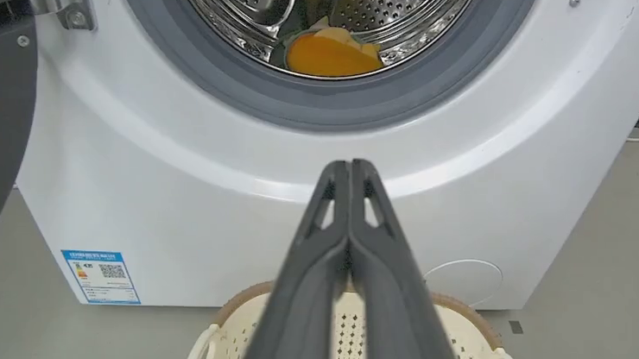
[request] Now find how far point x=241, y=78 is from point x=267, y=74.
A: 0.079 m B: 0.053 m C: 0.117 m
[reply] B
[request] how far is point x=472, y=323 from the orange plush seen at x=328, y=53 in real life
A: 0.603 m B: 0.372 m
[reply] B
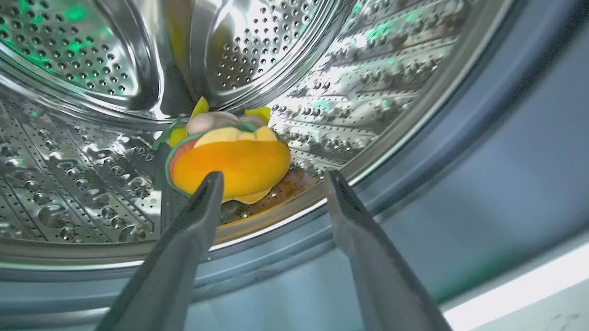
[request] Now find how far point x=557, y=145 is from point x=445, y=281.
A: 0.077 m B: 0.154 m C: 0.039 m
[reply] A
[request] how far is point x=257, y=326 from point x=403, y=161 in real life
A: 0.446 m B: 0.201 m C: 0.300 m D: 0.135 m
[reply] D
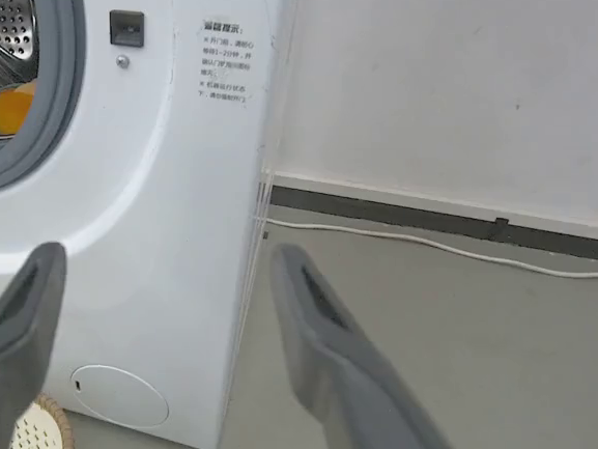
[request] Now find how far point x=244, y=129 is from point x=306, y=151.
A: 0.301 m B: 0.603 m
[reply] B
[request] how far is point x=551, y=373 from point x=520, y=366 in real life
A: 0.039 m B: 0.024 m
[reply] A
